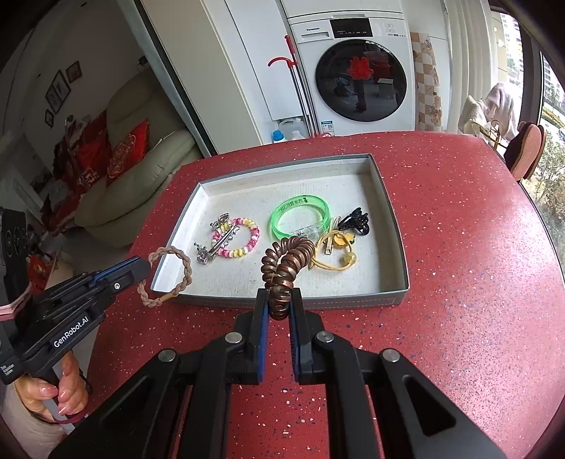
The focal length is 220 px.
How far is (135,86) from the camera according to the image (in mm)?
1002

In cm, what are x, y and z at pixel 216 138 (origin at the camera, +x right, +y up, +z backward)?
(-30.7, 52.7, -99.6)

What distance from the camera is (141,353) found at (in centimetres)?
22.8

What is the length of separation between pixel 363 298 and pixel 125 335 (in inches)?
13.14

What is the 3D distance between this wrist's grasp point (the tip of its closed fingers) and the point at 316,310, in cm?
9.3

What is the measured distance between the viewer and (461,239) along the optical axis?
0.19 m

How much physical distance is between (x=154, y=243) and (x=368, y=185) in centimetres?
37.9

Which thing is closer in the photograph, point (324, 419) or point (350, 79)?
point (324, 419)

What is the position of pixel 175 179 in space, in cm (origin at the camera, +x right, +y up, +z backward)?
(-25.3, 15.4, -48.9)

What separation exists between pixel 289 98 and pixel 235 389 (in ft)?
4.24

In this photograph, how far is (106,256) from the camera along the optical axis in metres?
1.29

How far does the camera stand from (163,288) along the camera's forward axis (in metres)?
0.26

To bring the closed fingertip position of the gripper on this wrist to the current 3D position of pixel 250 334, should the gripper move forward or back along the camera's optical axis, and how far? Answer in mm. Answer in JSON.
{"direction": "back", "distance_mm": 48}

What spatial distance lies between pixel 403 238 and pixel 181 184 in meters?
0.46

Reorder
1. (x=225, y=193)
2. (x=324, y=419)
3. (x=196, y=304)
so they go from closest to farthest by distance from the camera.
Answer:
(x=324, y=419) < (x=196, y=304) < (x=225, y=193)

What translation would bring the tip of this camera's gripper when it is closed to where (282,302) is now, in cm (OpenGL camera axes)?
(0.2, 0.5, 2.0)

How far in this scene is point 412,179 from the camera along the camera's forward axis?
0.885ft

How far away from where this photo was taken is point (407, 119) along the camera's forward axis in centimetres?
94.4

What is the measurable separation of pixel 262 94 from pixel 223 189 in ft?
3.28

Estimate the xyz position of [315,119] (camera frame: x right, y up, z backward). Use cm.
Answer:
(21.1, 66.6, -104.6)

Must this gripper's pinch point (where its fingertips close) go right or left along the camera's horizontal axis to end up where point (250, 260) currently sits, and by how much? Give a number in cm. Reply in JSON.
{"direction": "left", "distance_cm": 3.3}

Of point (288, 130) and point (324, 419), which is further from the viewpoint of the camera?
point (288, 130)

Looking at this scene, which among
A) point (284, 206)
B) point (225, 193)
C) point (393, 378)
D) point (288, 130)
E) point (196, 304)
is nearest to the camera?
point (393, 378)

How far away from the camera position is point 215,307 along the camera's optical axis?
24.1cm

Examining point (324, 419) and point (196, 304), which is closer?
point (324, 419)

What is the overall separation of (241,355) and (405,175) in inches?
12.85

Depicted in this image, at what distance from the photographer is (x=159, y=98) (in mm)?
1044
